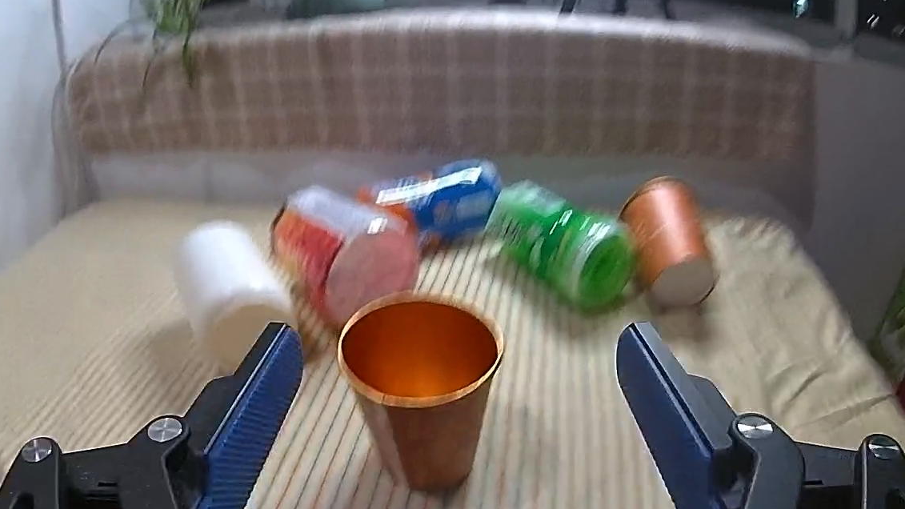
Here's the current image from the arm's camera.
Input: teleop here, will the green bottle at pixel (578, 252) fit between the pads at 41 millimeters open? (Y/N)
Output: N
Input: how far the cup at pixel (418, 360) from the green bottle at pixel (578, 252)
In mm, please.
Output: approx 145 millimeters
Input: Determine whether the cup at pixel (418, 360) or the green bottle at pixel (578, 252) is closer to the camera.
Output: The cup is in front.
